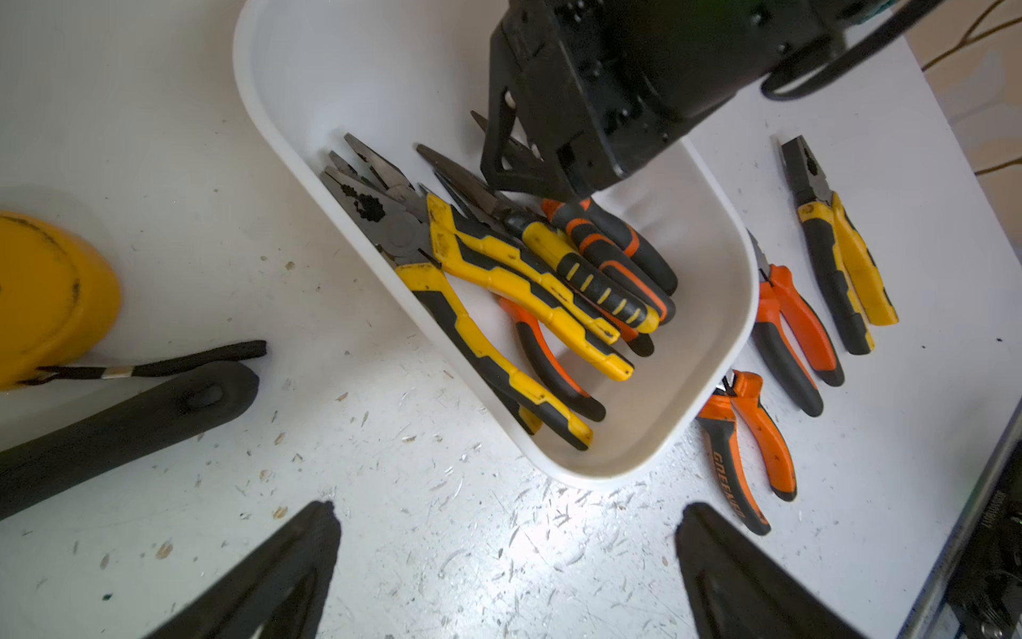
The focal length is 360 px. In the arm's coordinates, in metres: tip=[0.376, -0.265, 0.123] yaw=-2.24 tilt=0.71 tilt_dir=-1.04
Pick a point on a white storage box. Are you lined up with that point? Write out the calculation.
White storage box: pixel (374, 70)
Going straight down, the gripper lands at: (451, 449)
Gap right in the image ≈ -0.052 m
Gap up in the image ≈ 0.196 m
Image right, in the arm's axes = (cos(yaw), sin(yaw)) = (cos(-2.24), sin(-2.24)) = (-0.620, -0.784)
Image up, in the arm's axes = (-sin(yaw), cos(yaw)) = (0.784, -0.620)
Move = gap right × image right + gap up × image up = -0.052 × (-0.620, -0.784) + 0.196 × (0.784, -0.620) = (0.186, -0.081) m
New position = tip + move = (0.376, -0.265) + (0.186, -0.081) = (0.562, -0.346) m
Distance to move = √(0.186² + (-0.081)²) = 0.203 m
Lined up (within 0.02 m)? 0.203 ≥ 0.02, so no
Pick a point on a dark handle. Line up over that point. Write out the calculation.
Dark handle: pixel (207, 395)
Going straight down, the gripper lands at: (451, 449)
Gap right in the image ≈ -0.112 m
Gap up in the image ≈ 0.029 m
Image right, in the arm's axes = (cos(yaw), sin(yaw)) = (cos(-2.24), sin(-2.24)) = (-0.620, -0.784)
Image up, in the arm's axes = (-sin(yaw), cos(yaw)) = (0.784, -0.620)
Move = gap right × image right + gap up × image up = -0.112 × (-0.620, -0.784) + 0.029 × (0.784, -0.620) = (0.092, 0.070) m
New position = tip + move = (0.376, -0.265) + (0.092, 0.070) = (0.468, -0.195) m
Distance to move = √(0.092² + 0.070²) = 0.116 m
Lined up before moving (within 0.02 m)? 0.116 ≥ 0.02, so no
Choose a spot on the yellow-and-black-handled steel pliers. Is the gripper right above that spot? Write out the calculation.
Yellow-and-black-handled steel pliers: pixel (849, 280)
Going straight down, the gripper lands at: (451, 449)
Gap right in the image ≈ 0.338 m
Gap up in the image ≈ 0.116 m
Image right, in the arm's axes = (cos(yaw), sin(yaw)) = (cos(-2.24), sin(-2.24)) = (-0.620, -0.784)
Image up, in the arm's axes = (-sin(yaw), cos(yaw)) = (0.784, -0.620)
Move = gap right × image right + gap up × image up = 0.338 × (-0.620, -0.784) + 0.116 × (0.784, -0.620) = (-0.119, -0.337) m
New position = tip + move = (0.376, -0.265) + (-0.119, -0.337) = (0.257, -0.602) m
Distance to move = √((-0.119)² + (-0.337)²) = 0.357 m
Lined up (within 0.02 m)? 0.357 ≥ 0.02, so no
